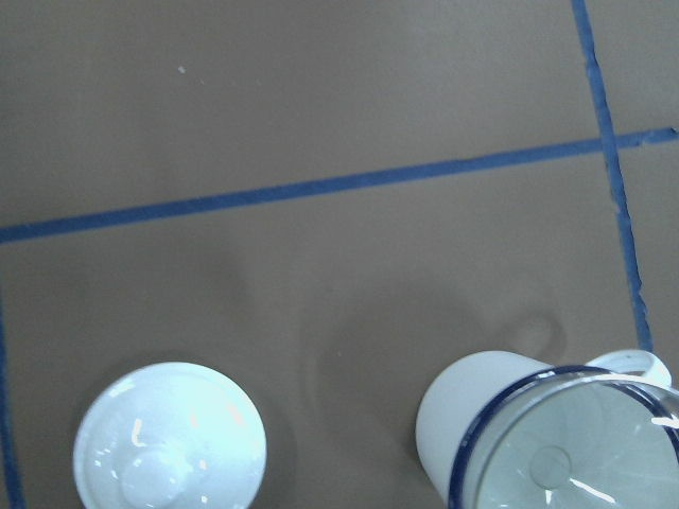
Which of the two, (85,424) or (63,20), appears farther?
(63,20)

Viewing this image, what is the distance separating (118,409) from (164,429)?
31 millimetres

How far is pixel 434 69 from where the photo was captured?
12.64 inches

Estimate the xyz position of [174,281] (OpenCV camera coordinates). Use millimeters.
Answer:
(-102, 15, 303)

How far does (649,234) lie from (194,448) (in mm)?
315

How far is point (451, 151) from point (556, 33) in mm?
109

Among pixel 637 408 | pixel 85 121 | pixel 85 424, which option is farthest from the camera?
pixel 85 121

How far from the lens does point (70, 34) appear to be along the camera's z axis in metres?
0.307

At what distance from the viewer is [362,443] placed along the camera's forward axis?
1.004 ft

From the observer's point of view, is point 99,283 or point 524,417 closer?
point 524,417

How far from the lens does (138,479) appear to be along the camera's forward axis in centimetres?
26.1

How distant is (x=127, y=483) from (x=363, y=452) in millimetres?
135

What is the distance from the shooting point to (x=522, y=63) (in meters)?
0.325

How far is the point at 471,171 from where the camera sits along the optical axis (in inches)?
12.57

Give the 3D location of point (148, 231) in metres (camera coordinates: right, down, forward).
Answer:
(-0.118, -0.016, 0.303)

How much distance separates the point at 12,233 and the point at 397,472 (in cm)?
27.7

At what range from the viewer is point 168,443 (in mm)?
272

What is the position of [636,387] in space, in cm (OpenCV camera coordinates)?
(13.1, 5.8, 21.7)

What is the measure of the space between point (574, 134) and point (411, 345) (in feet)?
0.577

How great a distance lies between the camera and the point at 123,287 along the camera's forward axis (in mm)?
301

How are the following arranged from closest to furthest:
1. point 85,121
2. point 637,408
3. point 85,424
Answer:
point 637,408, point 85,424, point 85,121

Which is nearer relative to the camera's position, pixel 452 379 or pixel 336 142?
pixel 452 379

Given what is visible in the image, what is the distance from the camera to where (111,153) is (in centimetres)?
30.4
